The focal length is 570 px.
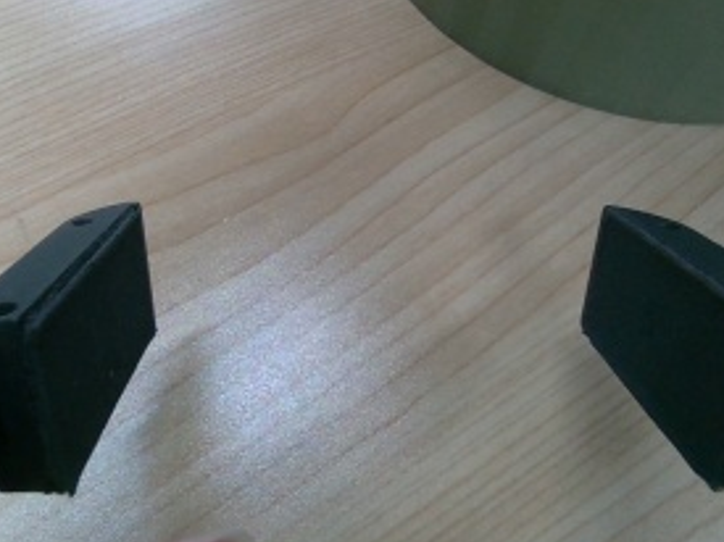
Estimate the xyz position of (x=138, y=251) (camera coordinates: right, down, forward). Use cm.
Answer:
(-3.7, -0.3, 9.3)

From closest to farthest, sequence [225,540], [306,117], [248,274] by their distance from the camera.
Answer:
[225,540]
[248,274]
[306,117]

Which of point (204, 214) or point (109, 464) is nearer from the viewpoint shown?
point (109, 464)

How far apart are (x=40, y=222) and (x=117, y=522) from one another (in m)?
0.068

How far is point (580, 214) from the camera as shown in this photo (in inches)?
5.50

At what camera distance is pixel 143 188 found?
13.2 cm

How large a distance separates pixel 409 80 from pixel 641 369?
0.097 m

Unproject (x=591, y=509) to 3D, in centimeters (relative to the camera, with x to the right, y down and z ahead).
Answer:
(4.3, 4.5, 11.0)

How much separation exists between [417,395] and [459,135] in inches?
2.74

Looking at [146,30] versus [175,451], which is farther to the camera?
[146,30]

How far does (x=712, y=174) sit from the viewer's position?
0.149 meters

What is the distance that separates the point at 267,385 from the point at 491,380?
0.046m

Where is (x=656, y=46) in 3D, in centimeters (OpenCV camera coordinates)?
(6.9, -5.3, 13.5)

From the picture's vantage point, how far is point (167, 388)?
11.2cm

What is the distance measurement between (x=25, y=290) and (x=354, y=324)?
0.067m

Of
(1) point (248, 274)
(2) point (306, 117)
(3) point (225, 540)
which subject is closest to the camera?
(3) point (225, 540)

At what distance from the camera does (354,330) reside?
0.121 metres

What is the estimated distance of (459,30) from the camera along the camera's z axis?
0.523 feet

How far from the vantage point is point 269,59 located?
154mm

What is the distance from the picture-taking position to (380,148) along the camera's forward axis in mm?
144

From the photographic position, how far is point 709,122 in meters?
0.155

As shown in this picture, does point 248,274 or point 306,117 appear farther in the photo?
point 306,117

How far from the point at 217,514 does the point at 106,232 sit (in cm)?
5.5
